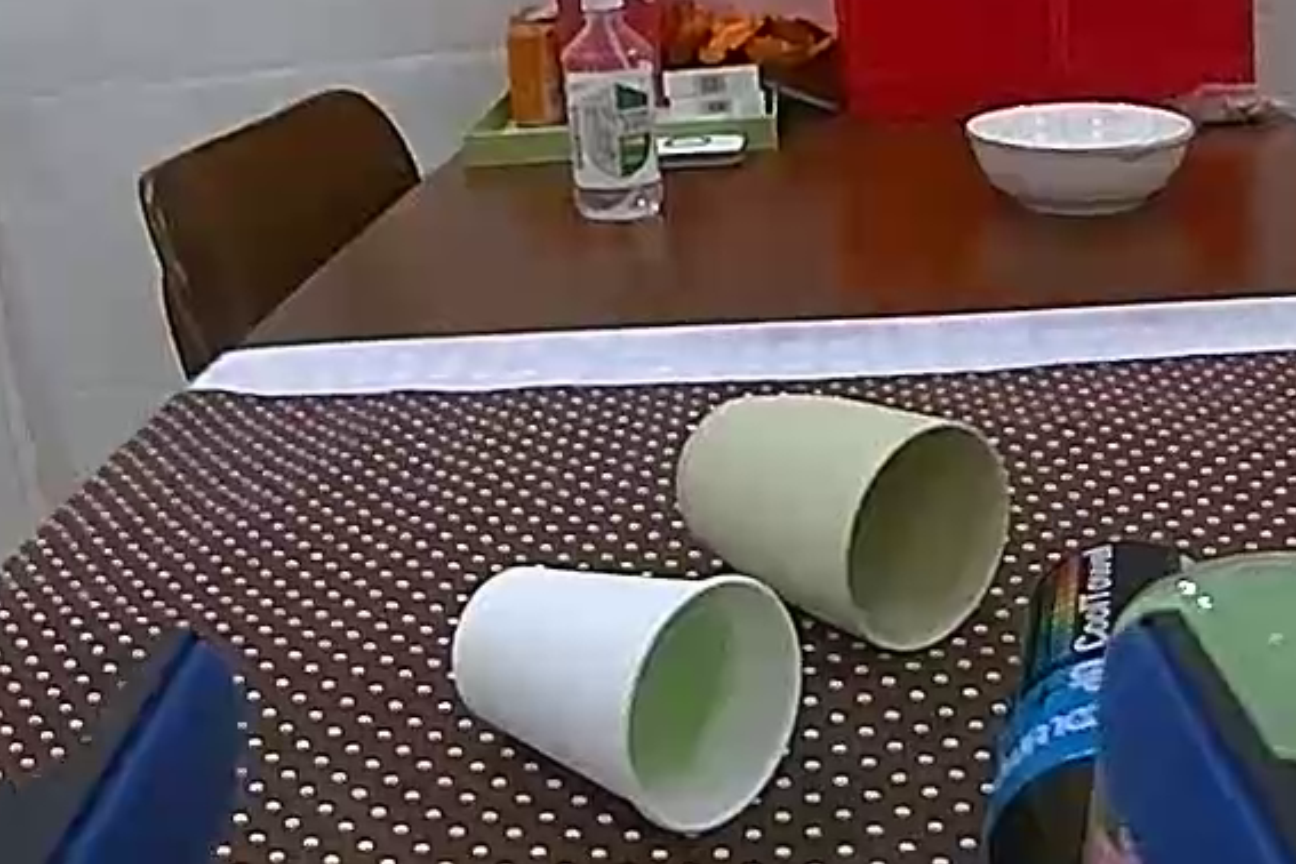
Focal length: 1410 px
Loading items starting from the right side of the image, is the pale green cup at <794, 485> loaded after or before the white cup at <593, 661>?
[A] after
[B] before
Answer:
B
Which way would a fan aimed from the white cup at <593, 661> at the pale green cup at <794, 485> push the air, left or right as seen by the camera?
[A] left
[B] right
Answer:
B
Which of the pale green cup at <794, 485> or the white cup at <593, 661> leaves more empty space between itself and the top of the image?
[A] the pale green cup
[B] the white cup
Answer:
B
